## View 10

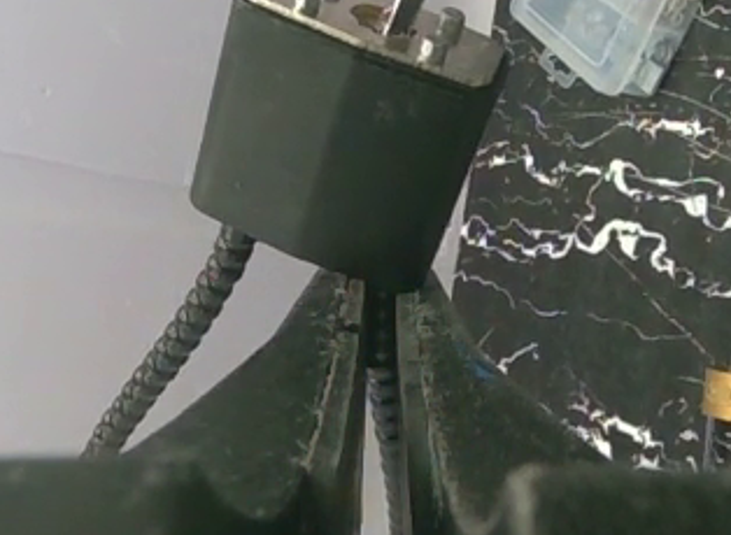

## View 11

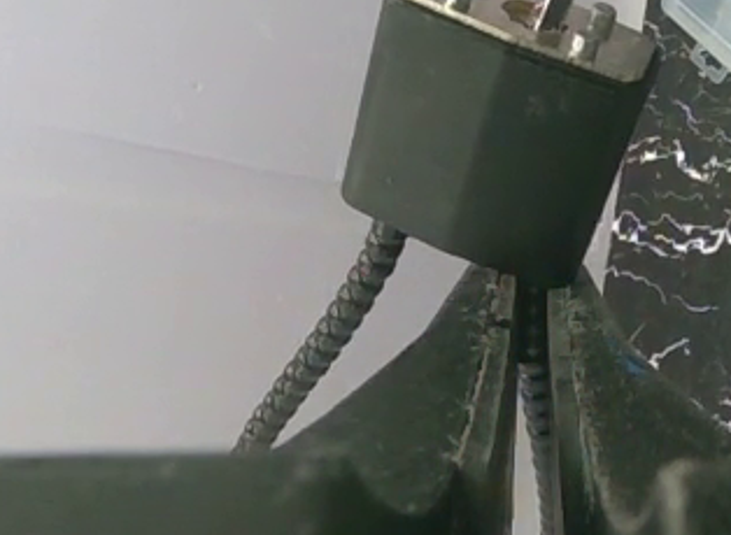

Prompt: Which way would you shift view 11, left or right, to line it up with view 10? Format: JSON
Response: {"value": "left"}

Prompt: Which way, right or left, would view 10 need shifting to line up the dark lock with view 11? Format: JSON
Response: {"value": "right"}

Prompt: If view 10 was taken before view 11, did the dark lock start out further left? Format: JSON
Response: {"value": "yes"}

